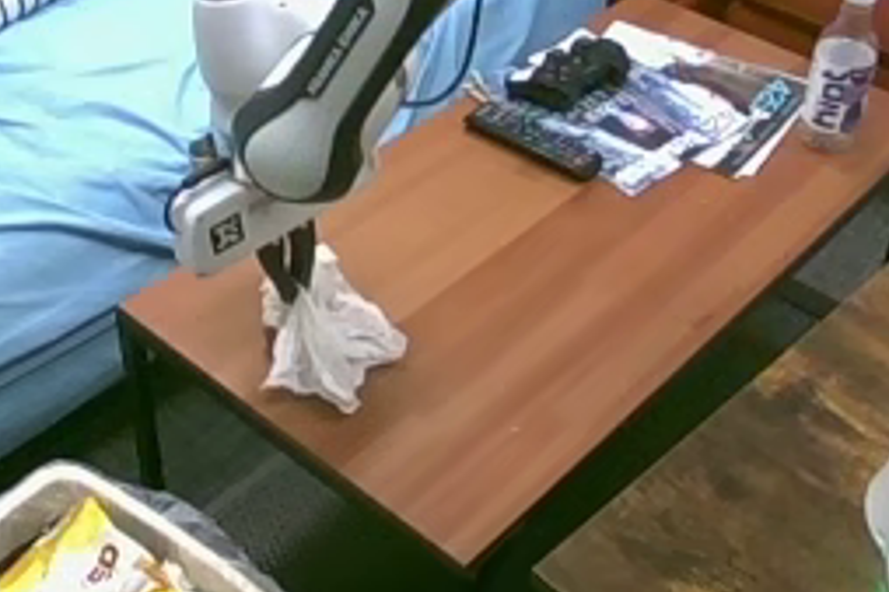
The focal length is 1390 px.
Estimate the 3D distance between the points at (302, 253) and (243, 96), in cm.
20.9
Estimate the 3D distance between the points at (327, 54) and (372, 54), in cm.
3.3
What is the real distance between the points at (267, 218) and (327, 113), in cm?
23.9
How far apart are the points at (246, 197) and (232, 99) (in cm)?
10.2
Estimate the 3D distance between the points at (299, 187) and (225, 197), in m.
0.16
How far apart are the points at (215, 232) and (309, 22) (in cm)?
20.9
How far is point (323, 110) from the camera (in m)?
0.97
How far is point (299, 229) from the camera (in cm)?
123.2
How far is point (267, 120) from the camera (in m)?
0.99
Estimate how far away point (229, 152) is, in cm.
114.0
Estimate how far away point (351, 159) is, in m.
0.99
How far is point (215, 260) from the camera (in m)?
1.17
